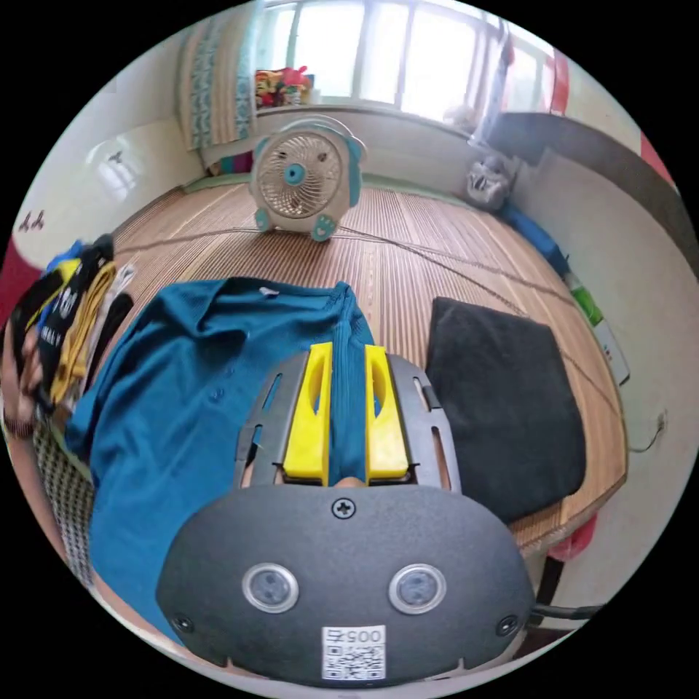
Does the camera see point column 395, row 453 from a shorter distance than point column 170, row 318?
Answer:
yes
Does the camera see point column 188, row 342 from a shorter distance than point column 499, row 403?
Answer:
no
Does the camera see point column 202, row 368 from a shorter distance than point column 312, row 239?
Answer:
yes
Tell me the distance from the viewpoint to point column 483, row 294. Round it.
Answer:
approximately 39 centimetres
